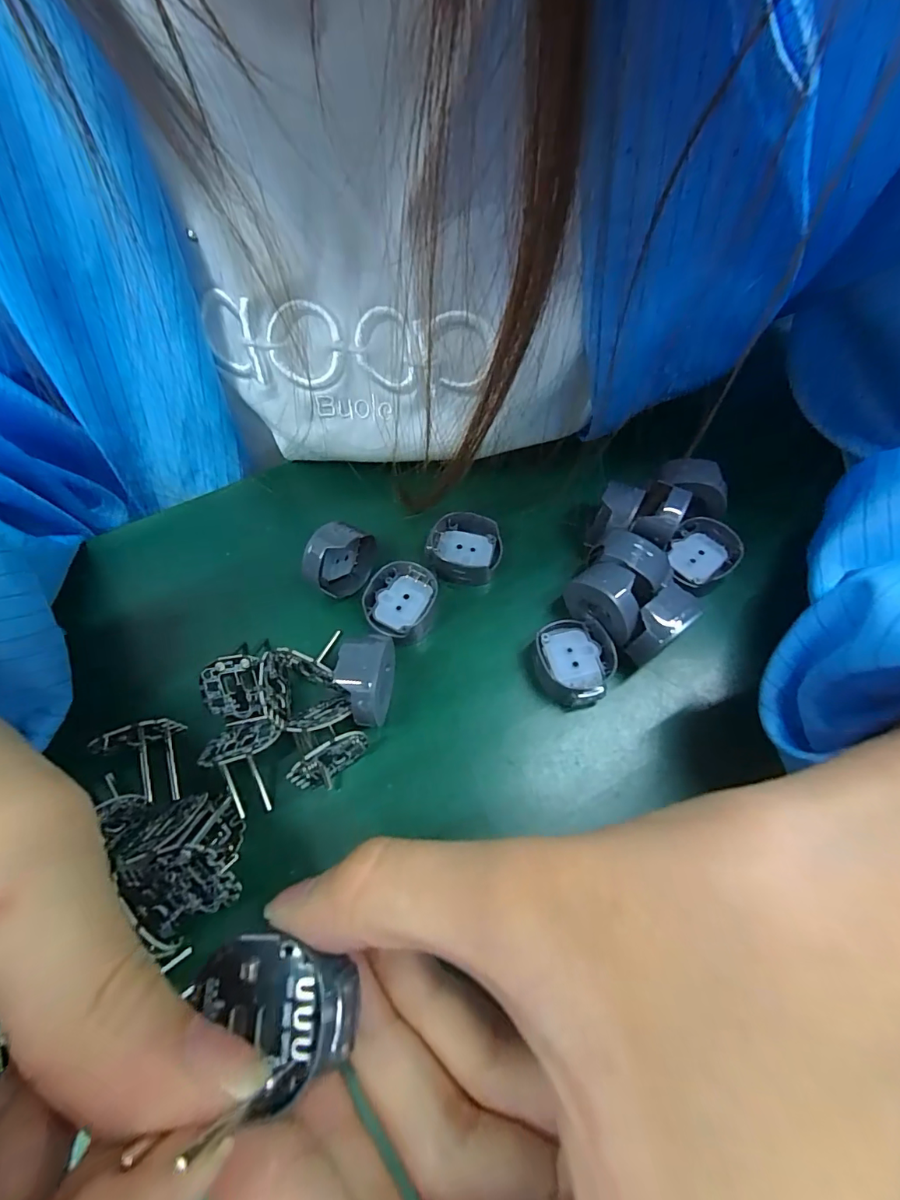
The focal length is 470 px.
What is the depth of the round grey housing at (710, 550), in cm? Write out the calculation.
Edges: (675, 580), (729, 526)
Real size ≈ 2.9 cm
Size in the image = √((729 − 675)² + (580 − 526)²) = 76 px
Distance from the camera = focal length × real size / size in the image = 470 × 2.9 / 76 = 17.9 cm
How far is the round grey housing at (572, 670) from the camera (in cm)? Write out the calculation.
Edges: (570, 619), (570, 710)
Real size ≈ 3.1 cm
Size in the image = 710 − 619 = 91 px
Distance from the camera = focal length × real size / size in the image = 470 × 3.1 / 91 = 16.0 cm
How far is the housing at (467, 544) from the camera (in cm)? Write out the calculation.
Edges: (424, 548), (502, 548)
Real size ≈ 3.0 cm
Size in the image = 502 − 424 = 78 px
Distance from the camera = focal length × real size / size in the image = 470 × 3.0 / 78 = 18.1 cm
